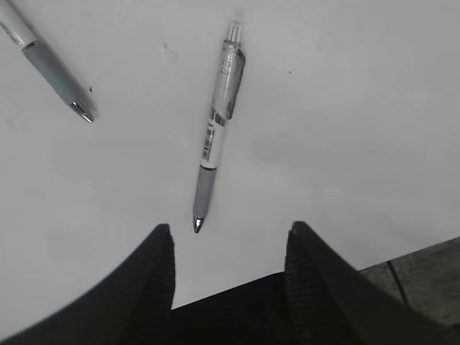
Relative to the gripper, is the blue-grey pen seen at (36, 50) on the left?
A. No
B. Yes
B
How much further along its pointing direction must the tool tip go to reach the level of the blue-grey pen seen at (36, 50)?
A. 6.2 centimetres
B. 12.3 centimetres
B
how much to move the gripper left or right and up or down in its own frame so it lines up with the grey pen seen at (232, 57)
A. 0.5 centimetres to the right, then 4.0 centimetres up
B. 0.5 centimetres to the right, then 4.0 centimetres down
A
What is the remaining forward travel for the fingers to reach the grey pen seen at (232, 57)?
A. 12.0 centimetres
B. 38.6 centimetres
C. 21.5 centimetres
A
